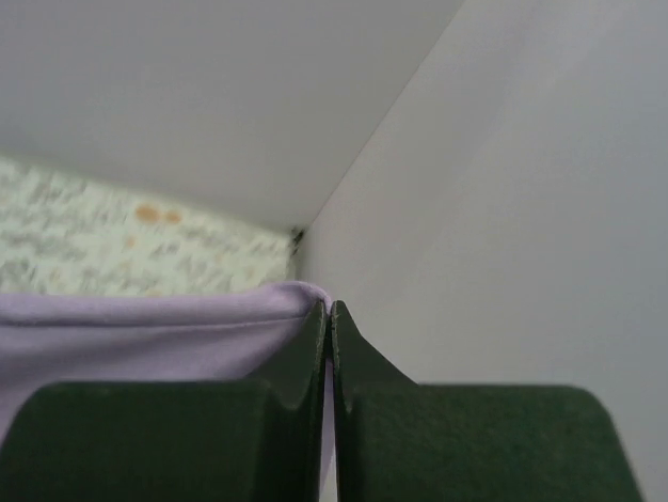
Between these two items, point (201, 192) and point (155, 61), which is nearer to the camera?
point (155, 61)

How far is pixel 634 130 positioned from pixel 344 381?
0.322 m

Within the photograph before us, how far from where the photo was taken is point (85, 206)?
2.124ft

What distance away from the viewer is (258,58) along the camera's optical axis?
57.5 cm

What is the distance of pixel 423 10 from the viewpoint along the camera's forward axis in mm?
544

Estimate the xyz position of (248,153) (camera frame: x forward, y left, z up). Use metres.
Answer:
(0.694, 0.142, 0.161)

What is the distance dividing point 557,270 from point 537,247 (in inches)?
1.13

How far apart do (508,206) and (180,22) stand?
1.504ft

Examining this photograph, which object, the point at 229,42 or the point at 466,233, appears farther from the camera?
the point at 229,42

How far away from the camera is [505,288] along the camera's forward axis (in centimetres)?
36.5

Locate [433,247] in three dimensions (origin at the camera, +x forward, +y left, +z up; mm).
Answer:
(467, -111, 4)

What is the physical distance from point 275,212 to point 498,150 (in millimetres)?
482

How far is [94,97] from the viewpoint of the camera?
0.596 meters

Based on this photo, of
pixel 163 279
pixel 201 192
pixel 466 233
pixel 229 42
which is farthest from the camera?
pixel 201 192

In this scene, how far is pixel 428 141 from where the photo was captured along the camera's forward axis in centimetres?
52.8

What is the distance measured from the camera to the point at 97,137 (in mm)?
646

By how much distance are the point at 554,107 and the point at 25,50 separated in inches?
24.92

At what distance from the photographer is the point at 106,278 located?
59.2 cm

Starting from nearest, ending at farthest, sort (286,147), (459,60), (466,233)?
(466,233) < (459,60) < (286,147)

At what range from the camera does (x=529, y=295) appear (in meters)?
0.339

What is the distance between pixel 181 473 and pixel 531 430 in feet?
0.085

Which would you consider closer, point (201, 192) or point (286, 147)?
point (286, 147)

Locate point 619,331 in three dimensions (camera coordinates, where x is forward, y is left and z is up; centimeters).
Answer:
(27.0, -18.6, -5.3)
